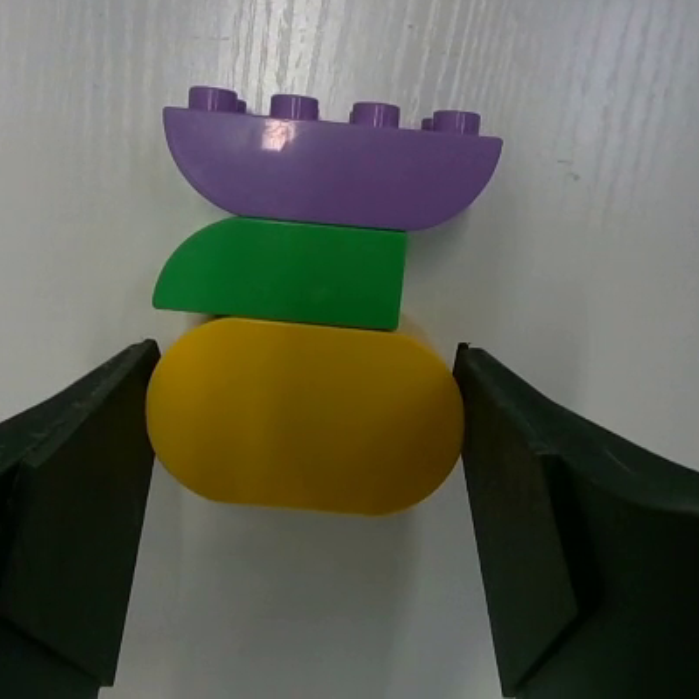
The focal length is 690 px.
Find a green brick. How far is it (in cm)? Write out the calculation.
Pixel: (296, 271)
Endpoints: (168, 260), (401, 281)
Size in pixels = √((401 − 168)² + (281 − 260)²) = 234 px
True size ≈ 4.5 cm
Distance from the camera = focal length × true size ÷ size in pixels = 690 × 4.5 ÷ 234 = 13.3 cm
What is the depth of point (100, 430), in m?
0.109
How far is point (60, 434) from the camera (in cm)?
9.7
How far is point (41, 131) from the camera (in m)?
0.154
